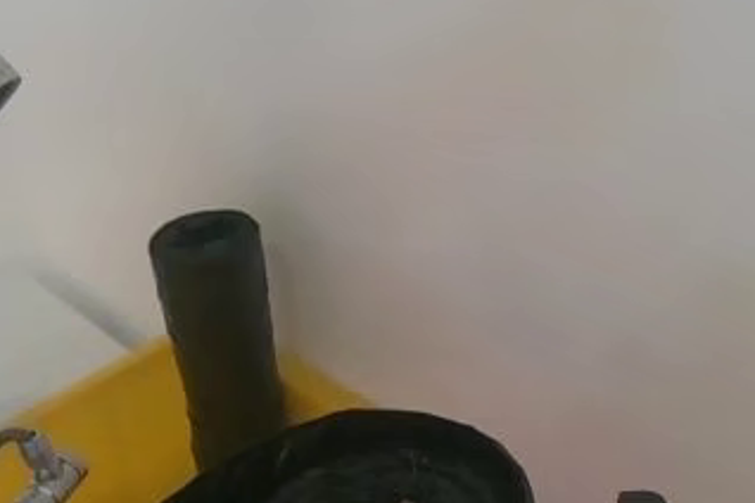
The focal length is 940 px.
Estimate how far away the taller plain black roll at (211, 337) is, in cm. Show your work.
Actual span ~ 4.2 cm
Opposite edges: (174, 346), (272, 325)
Span in pixels = sqrt((272 - 174)**2 + (346 - 325)**2) = 100 px
Depth = focal length * actual span / span in pixels = 940 * 4.2 / 100 = 39.5 cm
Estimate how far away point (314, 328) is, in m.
0.447
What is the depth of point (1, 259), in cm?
74.4
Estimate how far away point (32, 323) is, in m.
0.623
